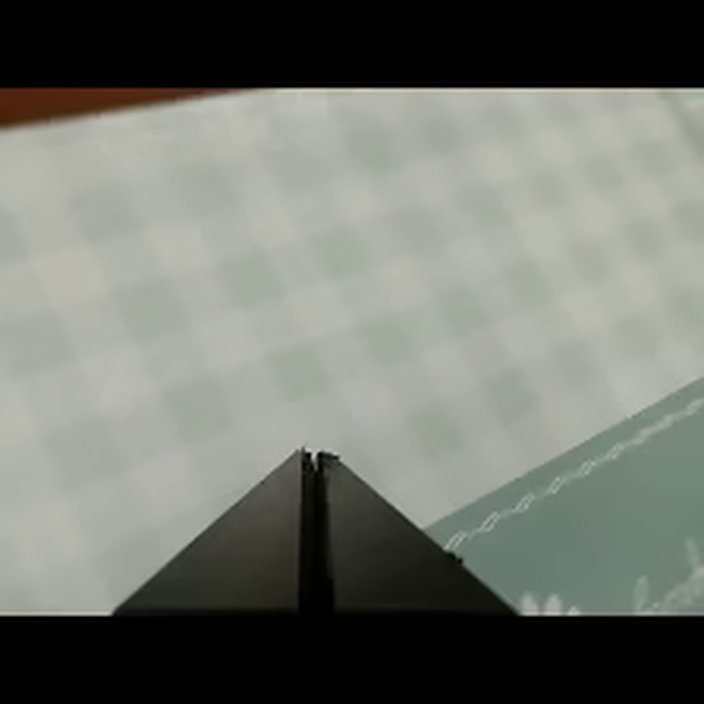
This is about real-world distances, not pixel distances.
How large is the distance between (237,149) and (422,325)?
192mm

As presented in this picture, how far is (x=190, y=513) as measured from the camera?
18.44 inches

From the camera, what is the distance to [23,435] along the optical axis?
1.470 ft

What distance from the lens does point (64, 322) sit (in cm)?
48.2

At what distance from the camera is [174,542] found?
0.460 m

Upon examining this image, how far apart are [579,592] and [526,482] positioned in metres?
0.089

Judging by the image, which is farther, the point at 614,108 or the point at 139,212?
the point at 614,108

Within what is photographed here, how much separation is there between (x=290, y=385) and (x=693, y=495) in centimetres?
36.1

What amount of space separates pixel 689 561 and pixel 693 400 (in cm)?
14.2

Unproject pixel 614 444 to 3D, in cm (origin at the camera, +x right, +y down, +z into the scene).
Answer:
(23.4, 6.6, 61.8)

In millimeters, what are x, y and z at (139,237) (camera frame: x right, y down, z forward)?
(-128, -87, 514)

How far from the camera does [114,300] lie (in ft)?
1.645

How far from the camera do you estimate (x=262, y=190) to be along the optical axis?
1.835 feet

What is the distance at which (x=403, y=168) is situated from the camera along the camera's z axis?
61.4cm

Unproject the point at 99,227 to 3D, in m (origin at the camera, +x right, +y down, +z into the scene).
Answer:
(-0.153, -0.091, 0.505)

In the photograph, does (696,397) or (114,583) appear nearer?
(114,583)

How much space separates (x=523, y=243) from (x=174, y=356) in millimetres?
316

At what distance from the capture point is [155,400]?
485mm

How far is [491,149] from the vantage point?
0.657 m

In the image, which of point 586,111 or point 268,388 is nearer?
point 268,388

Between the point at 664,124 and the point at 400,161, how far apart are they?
32.2 cm
